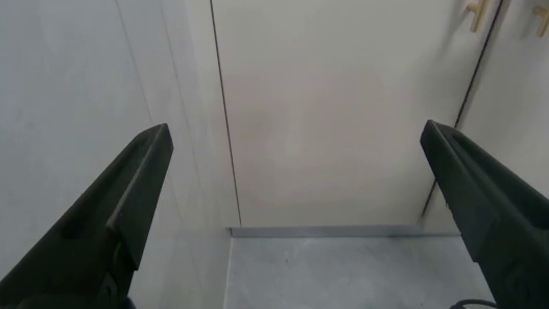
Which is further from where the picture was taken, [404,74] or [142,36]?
[404,74]

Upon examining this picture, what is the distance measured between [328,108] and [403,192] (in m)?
0.266

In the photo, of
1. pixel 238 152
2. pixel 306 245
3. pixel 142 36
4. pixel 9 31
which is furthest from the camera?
pixel 306 245

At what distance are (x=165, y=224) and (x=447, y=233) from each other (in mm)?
731

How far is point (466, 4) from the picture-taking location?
0.455 metres

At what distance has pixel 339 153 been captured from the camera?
2.007 ft

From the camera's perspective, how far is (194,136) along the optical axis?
1.532ft

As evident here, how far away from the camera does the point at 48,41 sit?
0.568 feet

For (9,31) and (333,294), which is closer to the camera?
(9,31)

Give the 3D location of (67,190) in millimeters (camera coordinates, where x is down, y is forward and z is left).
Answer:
(20, 188, 116)

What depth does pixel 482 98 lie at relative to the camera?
54.9 centimetres

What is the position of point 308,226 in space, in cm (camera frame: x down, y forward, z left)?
(15.3, 73.4, -7.3)

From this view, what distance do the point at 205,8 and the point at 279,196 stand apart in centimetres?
37.5

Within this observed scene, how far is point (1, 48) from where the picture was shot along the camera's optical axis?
0.476 feet

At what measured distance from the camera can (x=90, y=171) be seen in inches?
8.32

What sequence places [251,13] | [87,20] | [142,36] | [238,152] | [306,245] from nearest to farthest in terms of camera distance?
[87,20]
[142,36]
[251,13]
[238,152]
[306,245]

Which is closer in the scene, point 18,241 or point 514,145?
point 18,241

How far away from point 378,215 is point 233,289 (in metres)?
0.353

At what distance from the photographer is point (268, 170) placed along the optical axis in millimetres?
629

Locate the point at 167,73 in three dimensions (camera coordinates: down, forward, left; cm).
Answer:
(-8.5, 35.3, 11.2)

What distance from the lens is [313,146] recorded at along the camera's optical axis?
1.964ft

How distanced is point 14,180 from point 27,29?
7.1cm

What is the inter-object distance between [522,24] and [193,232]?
0.542 metres
